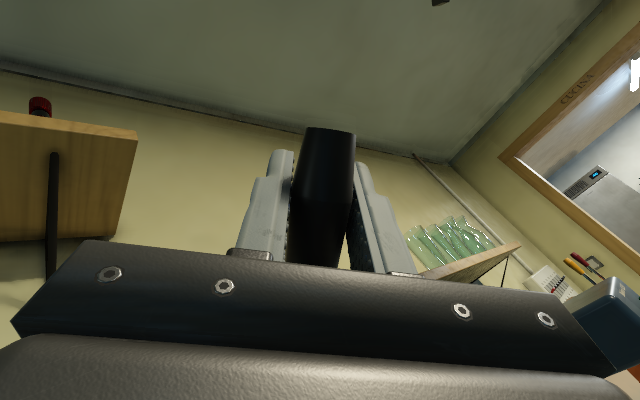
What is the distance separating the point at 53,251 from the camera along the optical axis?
1.450 ft

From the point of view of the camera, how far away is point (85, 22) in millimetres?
799

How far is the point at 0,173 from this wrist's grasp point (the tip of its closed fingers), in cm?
51.6

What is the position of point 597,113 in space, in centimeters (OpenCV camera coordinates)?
(369.2, -115.1, 396.3)

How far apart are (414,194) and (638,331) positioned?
1240mm

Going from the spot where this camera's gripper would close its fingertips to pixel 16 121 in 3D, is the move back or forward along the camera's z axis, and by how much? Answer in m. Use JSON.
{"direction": "forward", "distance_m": 0.233}

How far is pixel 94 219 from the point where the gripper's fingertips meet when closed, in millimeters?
573

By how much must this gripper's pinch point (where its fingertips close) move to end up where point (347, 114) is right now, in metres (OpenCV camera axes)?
(0.146, -0.438, 1.421)

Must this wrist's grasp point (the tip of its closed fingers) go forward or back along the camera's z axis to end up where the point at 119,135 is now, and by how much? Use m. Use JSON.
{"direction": "forward", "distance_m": 0.311}

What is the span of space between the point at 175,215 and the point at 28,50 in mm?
607

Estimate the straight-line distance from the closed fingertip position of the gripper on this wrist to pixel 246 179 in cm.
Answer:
84.7

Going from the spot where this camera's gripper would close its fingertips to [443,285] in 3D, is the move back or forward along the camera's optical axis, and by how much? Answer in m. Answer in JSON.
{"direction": "back", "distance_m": 0.082}

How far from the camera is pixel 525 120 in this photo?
90.21 inches

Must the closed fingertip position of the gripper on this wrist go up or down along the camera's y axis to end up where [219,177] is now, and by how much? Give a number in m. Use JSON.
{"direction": "up", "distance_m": 0.054}

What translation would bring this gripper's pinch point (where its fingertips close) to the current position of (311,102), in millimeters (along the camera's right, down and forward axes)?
(-39, -442, 1239)

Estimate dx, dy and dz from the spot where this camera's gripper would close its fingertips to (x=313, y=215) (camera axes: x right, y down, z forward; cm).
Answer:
(-0.1, 2.0, -3.9)

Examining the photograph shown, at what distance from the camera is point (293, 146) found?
1317 millimetres

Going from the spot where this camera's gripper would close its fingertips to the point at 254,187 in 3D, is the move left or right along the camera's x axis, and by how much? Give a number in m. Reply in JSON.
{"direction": "left", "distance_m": 0.023}

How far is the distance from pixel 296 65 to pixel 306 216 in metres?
1.23

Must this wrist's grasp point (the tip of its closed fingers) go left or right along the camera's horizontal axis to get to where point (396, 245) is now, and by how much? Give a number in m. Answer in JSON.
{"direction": "right", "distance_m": 0.027}
